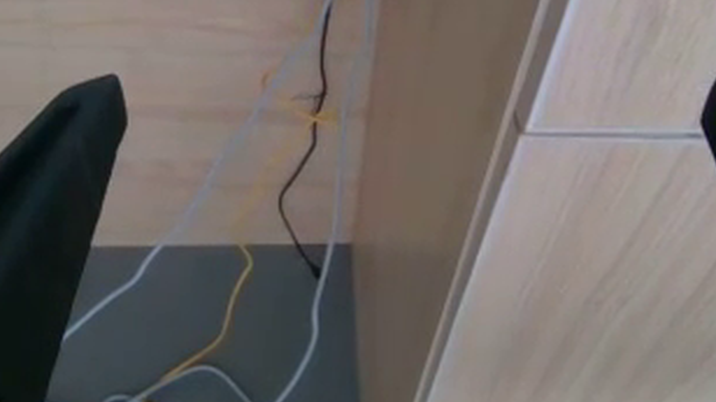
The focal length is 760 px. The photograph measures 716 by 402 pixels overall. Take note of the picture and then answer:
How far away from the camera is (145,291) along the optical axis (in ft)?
3.943

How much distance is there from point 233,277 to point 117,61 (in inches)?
16.16

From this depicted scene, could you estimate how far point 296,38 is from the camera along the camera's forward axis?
36.82 inches

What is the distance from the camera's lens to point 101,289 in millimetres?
1200

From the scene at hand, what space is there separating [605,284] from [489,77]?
18.5 centimetres

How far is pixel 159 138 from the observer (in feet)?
3.521

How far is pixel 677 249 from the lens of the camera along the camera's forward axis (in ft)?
1.688

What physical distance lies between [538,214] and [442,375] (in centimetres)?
20.5

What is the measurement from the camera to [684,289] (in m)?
0.553

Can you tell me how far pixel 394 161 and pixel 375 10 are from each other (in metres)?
0.201

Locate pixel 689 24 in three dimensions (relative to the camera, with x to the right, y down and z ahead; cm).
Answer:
(16.2, -8.7, 37.0)

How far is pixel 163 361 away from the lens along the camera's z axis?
1.148 metres

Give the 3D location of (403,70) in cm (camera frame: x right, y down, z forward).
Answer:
(4.2, -12.6, 73.5)

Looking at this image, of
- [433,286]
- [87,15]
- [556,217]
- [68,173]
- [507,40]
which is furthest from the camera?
[87,15]

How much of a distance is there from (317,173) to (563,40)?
78.7 centimetres

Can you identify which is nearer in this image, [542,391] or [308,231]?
[542,391]

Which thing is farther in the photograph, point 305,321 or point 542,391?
point 305,321

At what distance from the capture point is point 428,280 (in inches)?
25.08

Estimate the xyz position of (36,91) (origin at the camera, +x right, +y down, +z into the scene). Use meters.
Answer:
(-0.425, -0.144, 0.997)

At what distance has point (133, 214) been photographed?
1211 mm

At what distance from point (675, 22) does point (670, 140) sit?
0.089 metres

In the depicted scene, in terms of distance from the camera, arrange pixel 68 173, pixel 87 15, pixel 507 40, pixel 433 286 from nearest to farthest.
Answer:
pixel 68 173 → pixel 507 40 → pixel 433 286 → pixel 87 15

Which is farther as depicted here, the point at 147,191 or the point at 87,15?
the point at 147,191
